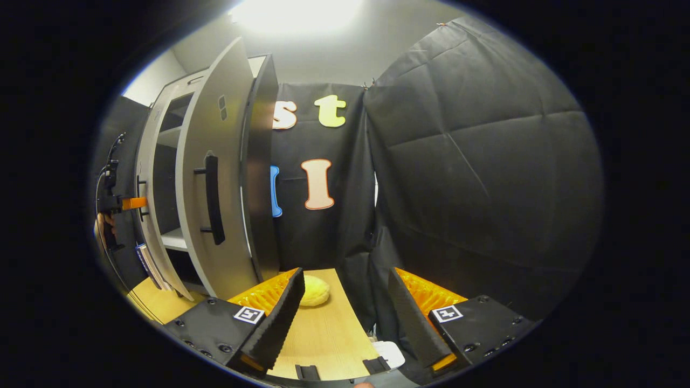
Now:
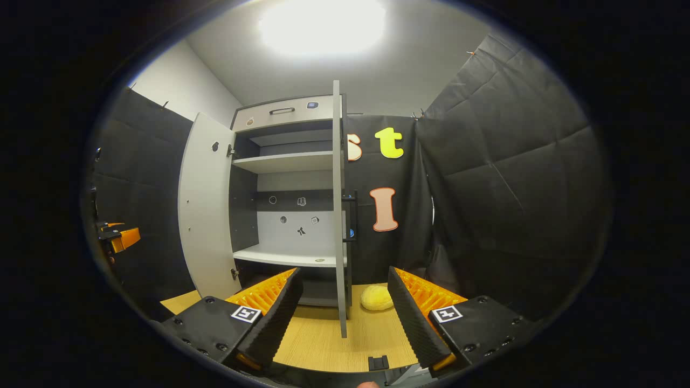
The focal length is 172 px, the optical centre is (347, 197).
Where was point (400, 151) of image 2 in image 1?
[341, 119]
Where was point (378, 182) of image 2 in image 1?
[312, 153]
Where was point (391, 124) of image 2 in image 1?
[336, 92]
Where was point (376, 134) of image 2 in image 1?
[316, 102]
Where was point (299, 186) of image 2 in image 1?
hidden
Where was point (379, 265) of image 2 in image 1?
[315, 249]
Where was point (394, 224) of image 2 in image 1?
[330, 201]
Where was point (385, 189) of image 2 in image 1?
[319, 161]
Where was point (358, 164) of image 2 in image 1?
[290, 132]
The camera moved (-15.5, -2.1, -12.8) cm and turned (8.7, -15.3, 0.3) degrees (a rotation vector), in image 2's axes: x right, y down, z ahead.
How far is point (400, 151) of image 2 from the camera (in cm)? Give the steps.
Match in image 1: (341, 119)
Lens distortion: too large to triangulate
Depth by eye ≈ 121.5 cm
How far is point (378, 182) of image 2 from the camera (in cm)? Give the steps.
Match in image 1: (312, 153)
Lens distortion: too large to triangulate
Depth by eye ≈ 118.2 cm
